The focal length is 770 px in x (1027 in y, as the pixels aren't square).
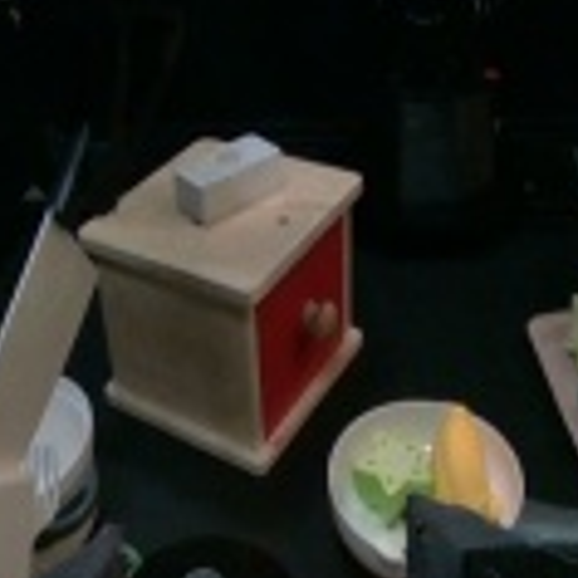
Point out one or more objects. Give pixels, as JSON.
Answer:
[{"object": "cleaver", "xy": [22, 350]}]

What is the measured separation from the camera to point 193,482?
462 mm

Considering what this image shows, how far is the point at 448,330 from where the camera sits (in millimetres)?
556

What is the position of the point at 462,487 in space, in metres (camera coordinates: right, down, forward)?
(0.092, 0.079, 0.404)

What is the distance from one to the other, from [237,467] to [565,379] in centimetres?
21.5

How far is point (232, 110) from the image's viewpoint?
816mm

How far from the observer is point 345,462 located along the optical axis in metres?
0.442

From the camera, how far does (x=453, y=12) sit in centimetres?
63.4

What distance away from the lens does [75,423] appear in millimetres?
435

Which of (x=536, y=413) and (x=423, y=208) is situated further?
(x=423, y=208)

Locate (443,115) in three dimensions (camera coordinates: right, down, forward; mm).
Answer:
(121, -101, 630)

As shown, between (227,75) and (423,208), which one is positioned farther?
(227,75)

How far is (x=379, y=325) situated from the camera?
1.852 ft

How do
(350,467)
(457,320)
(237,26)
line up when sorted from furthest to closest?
(237,26)
(457,320)
(350,467)

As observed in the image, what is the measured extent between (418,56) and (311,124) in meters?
0.180

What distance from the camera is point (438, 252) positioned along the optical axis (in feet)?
2.076

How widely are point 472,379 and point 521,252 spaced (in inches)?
5.56

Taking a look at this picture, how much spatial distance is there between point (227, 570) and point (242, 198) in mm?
183
